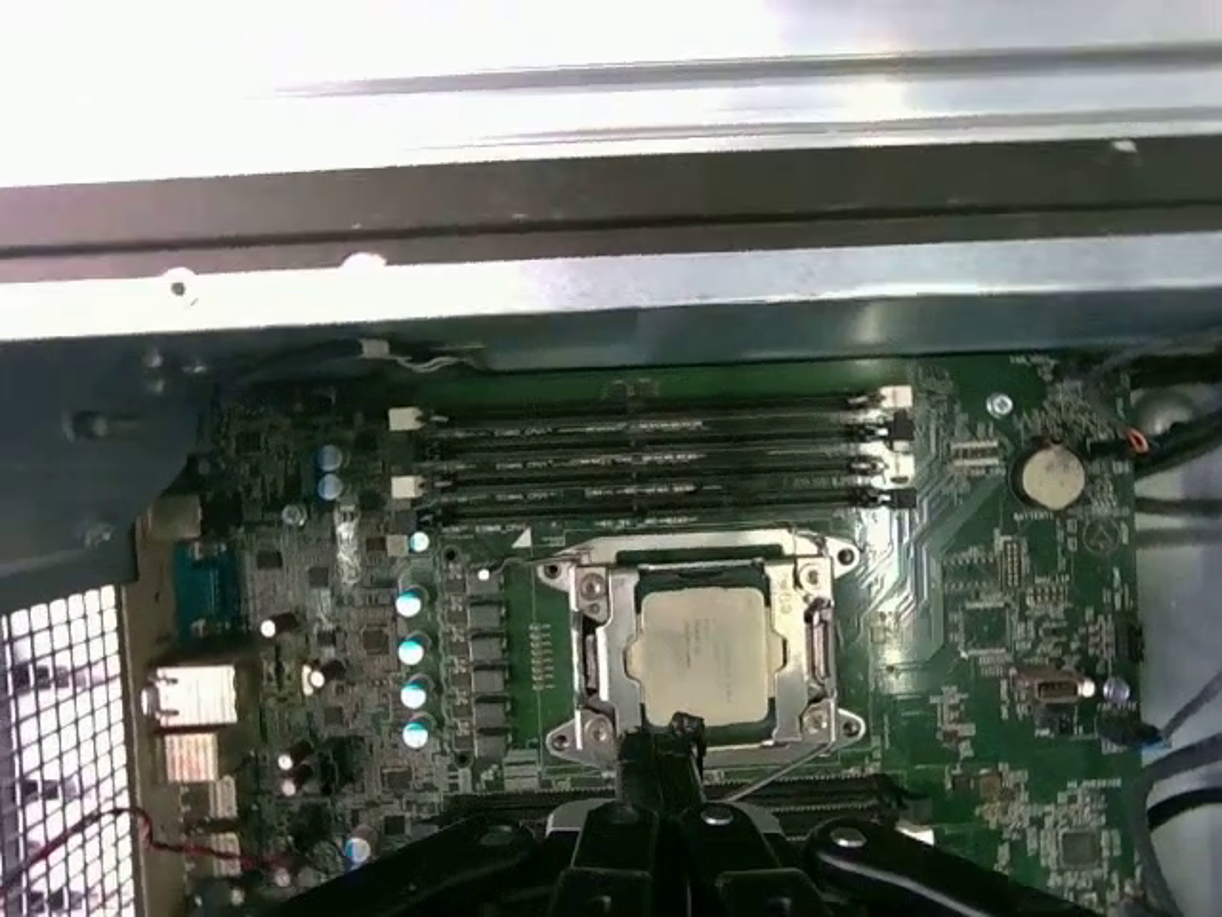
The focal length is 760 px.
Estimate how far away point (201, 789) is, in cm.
22.9
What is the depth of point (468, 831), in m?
0.107
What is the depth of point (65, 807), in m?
0.184
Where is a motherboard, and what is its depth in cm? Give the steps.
Location: (461, 577)
Edges: (178, 634), (1138, 632)
Size in pixels = sqrt((1138 - 178)**2 + (634 - 632)**2) = 960 px
Actual size ~ 30.4 cm
Distance = focal length * actual size / size in pixels = 760 * 30.4 / 960 = 24.1 cm
